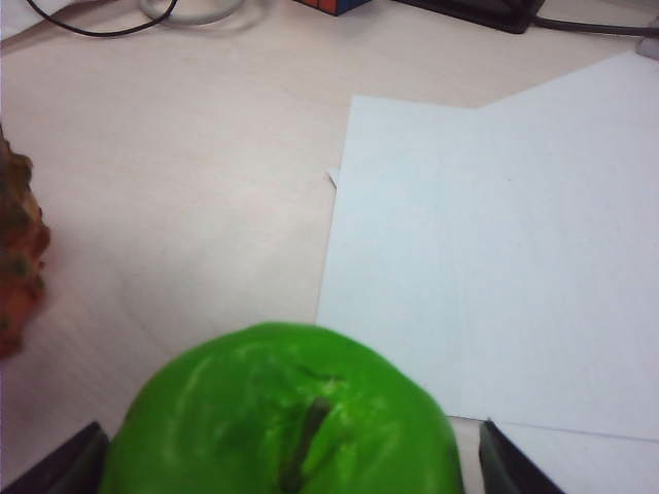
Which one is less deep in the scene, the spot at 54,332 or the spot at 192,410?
the spot at 192,410
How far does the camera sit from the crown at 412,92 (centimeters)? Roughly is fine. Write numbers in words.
can't see any crown
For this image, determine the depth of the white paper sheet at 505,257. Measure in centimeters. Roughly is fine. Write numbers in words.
twenty-one centimetres
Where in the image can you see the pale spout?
not in the image
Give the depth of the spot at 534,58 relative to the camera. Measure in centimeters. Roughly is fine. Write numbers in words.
thirty-six centimetres
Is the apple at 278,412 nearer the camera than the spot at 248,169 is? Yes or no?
yes
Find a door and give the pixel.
no door in view
